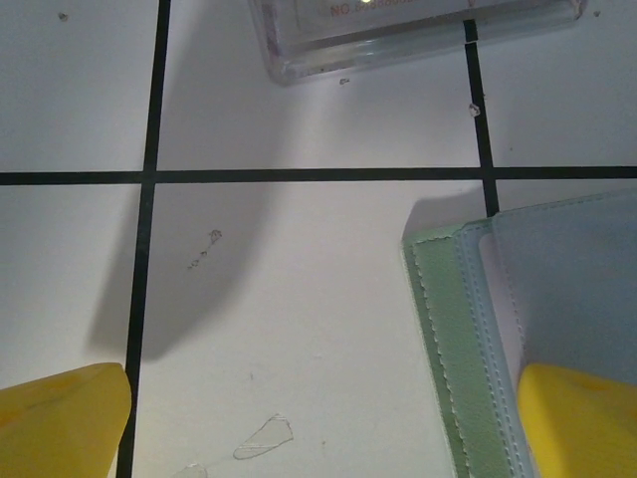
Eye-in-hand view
Point (620, 232) lies at roughly 4 inches from the camera.
Point (521, 286) has a depth from the camera of 4 inches.
The depth at point (29, 88) is 5 inches.
Measured from the camera, point (421, 324) is 4 inches away.
Point (206, 140) is at a depth of 5 inches.
